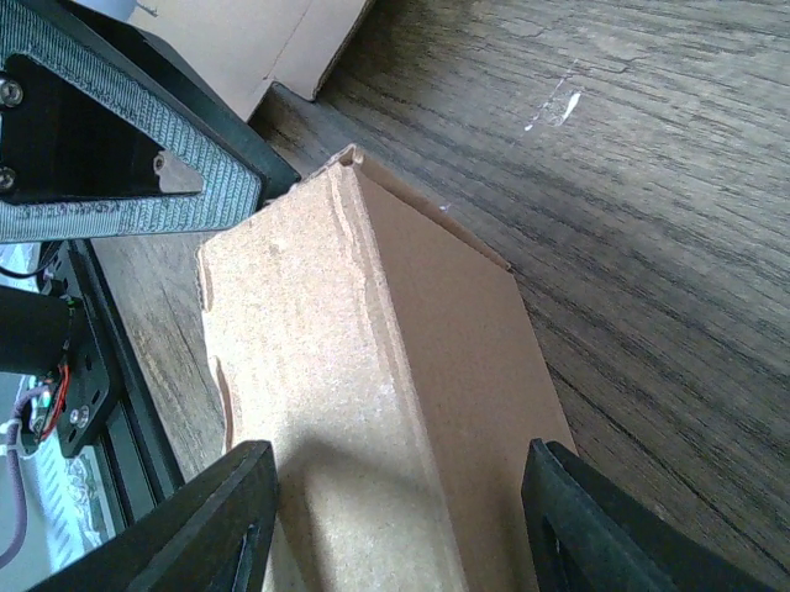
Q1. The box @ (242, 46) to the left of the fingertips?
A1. yes

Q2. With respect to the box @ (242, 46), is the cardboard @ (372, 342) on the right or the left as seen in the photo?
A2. right

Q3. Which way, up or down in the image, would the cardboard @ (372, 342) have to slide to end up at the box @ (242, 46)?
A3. up

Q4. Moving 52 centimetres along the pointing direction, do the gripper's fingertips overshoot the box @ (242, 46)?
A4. yes

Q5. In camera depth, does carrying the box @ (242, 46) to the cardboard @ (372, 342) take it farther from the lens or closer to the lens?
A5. closer

